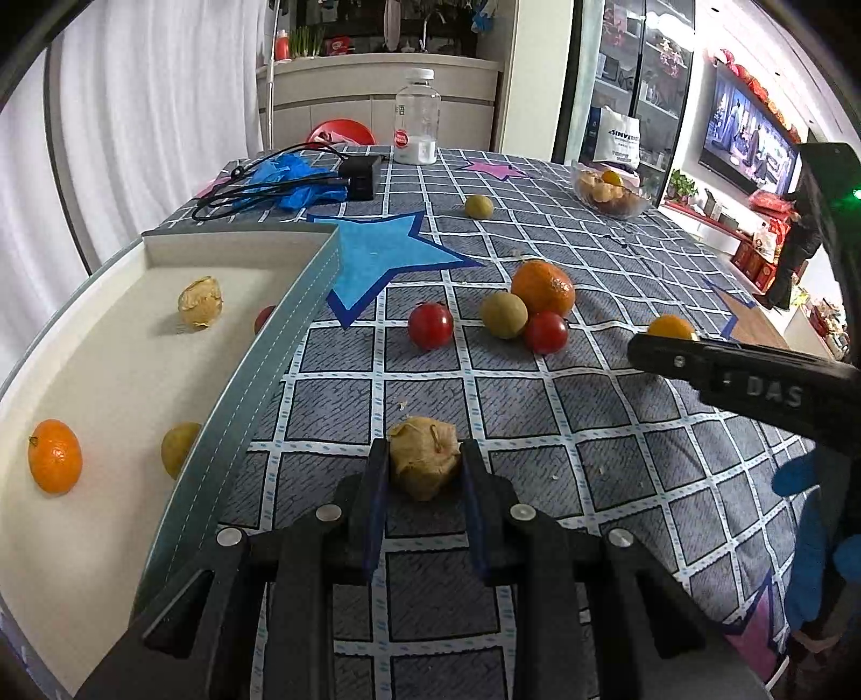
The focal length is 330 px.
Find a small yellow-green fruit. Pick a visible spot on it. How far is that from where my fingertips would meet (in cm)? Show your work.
Where the fingertips would meet: at (421, 453), depth ~ 13.1 cm
Small yellow-green fruit: at (503, 312), depth ~ 16.5 cm
Forward = object depth - fingertip depth = 16.5 - 13.1 = 3.4 cm
Right of the fingertips ~ 4.2 cm
Down from the fingertips ~ -6.3 cm
Distance = sqrt(forward**2 + right**2 + down**2) = sqrt(3.4**2 + 4.2**2 + (-6.3)**2) = 8.3 cm
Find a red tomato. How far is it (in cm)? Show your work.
Location: (431, 324)
Edge pixels: (430, 302), (430, 349)
Size in the image = 349 - 302 = 47 px
Real size ~ 2.3 cm
Depth = focal length * real size / size in the image = 330 * 2.3 / 47 = 16.1 cm
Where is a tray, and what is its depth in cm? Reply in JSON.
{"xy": [160, 377], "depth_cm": 14.0}
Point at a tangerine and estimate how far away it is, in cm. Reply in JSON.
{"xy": [539, 282], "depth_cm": 17.1}
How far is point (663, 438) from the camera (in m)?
0.137
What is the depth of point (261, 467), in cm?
12.0
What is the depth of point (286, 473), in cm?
11.9
